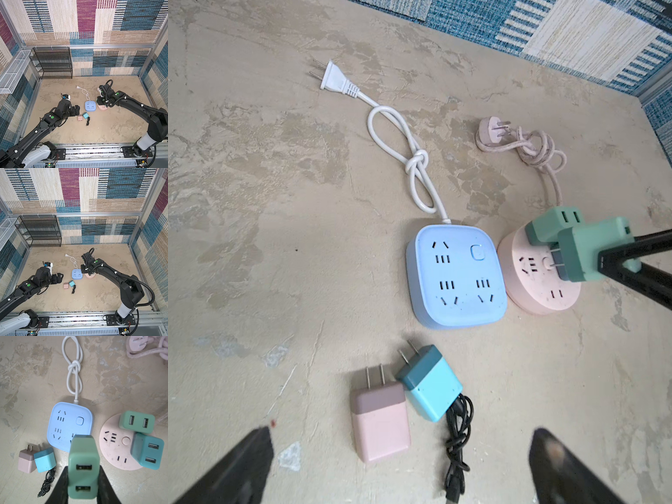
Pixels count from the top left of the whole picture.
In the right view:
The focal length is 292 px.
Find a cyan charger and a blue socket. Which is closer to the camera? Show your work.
Cyan charger: pixel (429, 384), depth ≈ 24.7 cm
Blue socket: pixel (457, 276), depth ≈ 29.1 cm
Comparison: 24.7 < 29.1
Closer to the camera: cyan charger
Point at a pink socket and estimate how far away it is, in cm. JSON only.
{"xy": [537, 286], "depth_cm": 32.4}
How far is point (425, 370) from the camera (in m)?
0.25
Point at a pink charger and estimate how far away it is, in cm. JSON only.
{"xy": [381, 420], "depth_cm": 22.5}
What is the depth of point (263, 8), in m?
0.37
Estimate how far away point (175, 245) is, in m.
0.24
